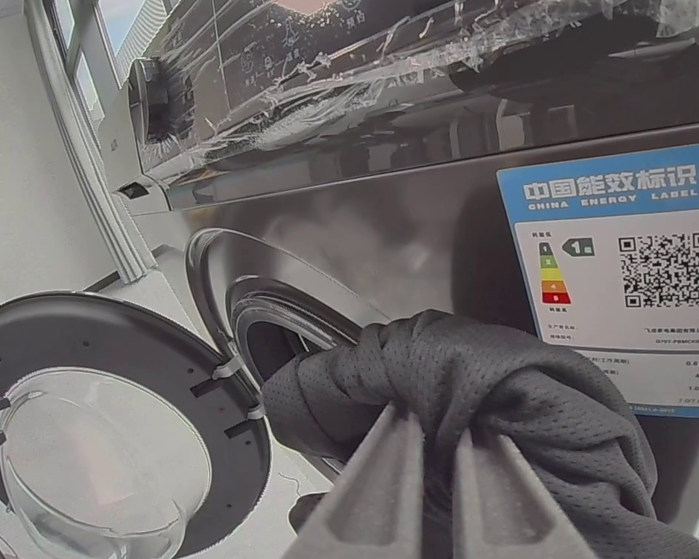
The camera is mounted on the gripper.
the surface at (668,263) distance from viewpoint: 8.6 cm
the surface at (451,69) or the surface at (150,452) in front: the surface at (451,69)
camera depth of the surface at (624,330): 10.8 cm
viewer distance to the surface at (228,476): 54.8 cm
measured depth of the surface at (426,123): 11.6 cm
viewer distance to the surface at (236,459): 54.0 cm
3D distance between the surface at (451,69) and the surface at (236,459): 57.5 cm
